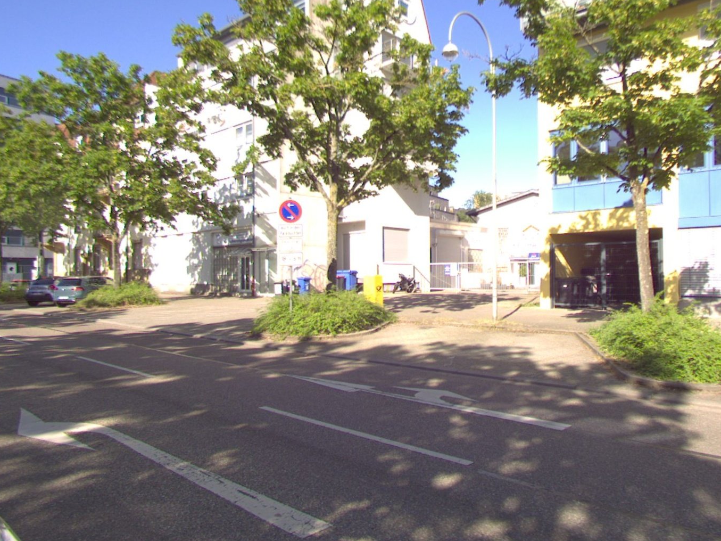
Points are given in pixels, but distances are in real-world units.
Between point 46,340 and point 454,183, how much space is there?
12.3m

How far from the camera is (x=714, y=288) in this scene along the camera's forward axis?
1407 cm

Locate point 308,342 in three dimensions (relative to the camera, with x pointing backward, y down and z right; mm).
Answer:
(-12614, 1622, -1178)

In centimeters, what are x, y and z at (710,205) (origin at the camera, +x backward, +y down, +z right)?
(-1416, -180, 991)

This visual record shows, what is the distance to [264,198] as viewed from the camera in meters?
30.2

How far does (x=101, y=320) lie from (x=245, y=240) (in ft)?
38.0

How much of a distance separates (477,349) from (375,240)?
66.9 feet

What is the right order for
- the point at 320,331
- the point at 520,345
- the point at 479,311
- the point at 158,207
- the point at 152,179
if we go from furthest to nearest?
the point at 152,179, the point at 158,207, the point at 479,311, the point at 320,331, the point at 520,345

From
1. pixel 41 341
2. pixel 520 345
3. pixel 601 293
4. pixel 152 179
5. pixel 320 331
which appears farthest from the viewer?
pixel 152 179

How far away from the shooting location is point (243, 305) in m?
24.8

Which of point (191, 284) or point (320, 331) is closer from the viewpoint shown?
point (320, 331)

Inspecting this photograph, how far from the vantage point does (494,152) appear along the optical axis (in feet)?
46.7

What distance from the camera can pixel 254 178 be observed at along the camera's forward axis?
29922mm

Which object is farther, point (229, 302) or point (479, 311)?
point (229, 302)

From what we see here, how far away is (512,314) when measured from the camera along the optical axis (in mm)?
16380

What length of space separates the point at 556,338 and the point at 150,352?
880cm

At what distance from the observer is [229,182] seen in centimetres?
3209

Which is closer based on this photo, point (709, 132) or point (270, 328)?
point (709, 132)

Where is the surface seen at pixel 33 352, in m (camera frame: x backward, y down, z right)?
(-11.44, 1.60, -6.56)

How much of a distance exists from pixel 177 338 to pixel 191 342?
1273mm

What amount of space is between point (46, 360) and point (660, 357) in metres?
10.3

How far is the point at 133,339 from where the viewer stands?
1428 cm

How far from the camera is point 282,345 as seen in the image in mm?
12514
